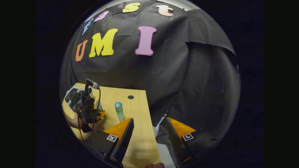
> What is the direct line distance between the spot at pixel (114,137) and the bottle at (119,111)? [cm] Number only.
30.4
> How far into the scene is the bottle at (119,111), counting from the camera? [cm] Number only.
33.4
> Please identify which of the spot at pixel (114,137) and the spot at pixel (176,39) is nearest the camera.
spot at pixel (114,137)
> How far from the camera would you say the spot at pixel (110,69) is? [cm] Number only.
69.6
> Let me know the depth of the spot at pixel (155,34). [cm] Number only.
60.3
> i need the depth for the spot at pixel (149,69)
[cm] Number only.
74.5
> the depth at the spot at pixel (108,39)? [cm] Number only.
57.5
